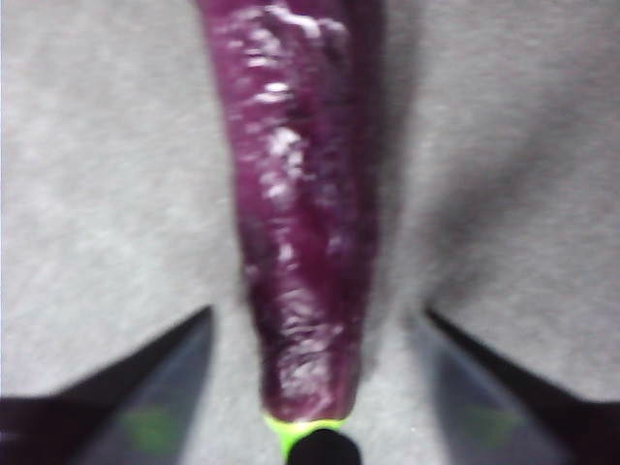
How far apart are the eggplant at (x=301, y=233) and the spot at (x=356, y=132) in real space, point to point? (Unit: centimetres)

about 2.7cm

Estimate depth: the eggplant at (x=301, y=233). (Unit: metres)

about 0.101m

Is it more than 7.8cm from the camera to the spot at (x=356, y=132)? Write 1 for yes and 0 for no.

1

